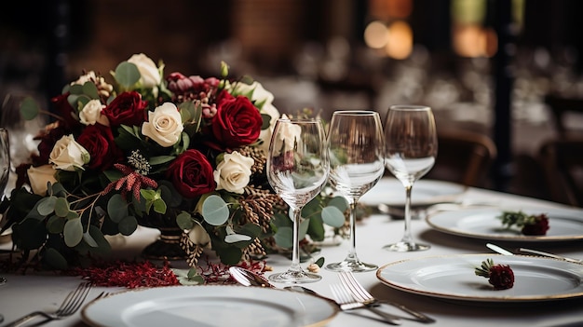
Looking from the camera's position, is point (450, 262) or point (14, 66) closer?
point (450, 262)

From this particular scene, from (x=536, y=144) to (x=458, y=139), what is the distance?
128 centimetres

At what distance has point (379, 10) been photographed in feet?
35.7

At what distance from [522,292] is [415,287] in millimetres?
155

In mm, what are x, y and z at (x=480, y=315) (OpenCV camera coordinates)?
(251, 202, 1132)

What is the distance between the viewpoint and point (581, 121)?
4254mm

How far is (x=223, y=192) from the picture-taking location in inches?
55.3

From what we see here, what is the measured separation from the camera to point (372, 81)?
475 centimetres

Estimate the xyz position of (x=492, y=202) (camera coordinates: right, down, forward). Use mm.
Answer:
(474, 92, 2008)

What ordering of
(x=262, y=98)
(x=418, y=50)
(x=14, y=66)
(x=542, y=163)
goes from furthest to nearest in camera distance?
(x=418, y=50) > (x=14, y=66) > (x=542, y=163) > (x=262, y=98)

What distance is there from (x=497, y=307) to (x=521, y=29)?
8025 mm

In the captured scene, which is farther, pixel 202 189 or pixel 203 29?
pixel 203 29

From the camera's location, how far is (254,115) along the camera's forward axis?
1.43 metres

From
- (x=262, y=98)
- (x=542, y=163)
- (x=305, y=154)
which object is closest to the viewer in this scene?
(x=305, y=154)

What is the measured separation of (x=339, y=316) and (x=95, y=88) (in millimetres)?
631

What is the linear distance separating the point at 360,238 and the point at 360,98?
4519mm

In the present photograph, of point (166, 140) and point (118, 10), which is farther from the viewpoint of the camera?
point (118, 10)

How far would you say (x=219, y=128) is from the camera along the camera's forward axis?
4.63ft

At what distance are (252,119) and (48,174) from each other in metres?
0.36

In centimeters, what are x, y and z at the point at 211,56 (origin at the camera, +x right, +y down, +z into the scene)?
(-79, -107, 847)

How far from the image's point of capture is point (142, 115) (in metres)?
1.41

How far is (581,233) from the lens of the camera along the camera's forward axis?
1.62 m

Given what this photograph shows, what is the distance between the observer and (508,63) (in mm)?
3238
